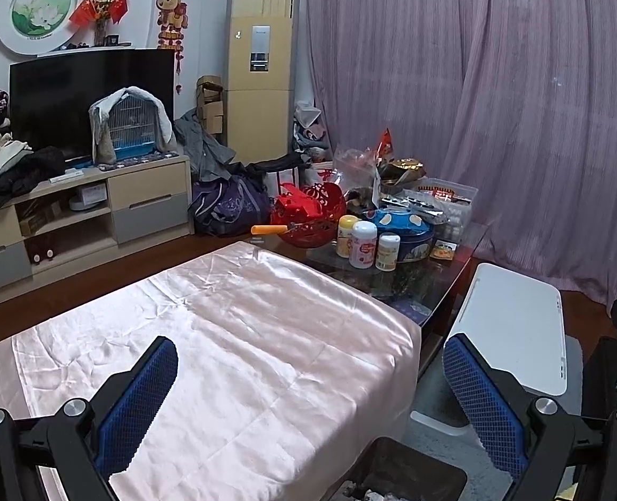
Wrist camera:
Which one is closer up, point (244, 372) or point (483, 22)? Answer: point (244, 372)
Which one is closer up, point (552, 26) or point (302, 401)? Answer: point (302, 401)
Which one is closer up, point (133, 126) or point (462, 497)? Answer: point (462, 497)
Point (581, 259) to point (133, 126), how far? (in inches) Answer: ~103.8 inches
At what distance from the camera does point (581, 259) appear? (in inches) Answer: ~54.5 inches
Determine the distance from point (483, 22) to point (302, 401). (in inches) Answer: ~77.8 inches
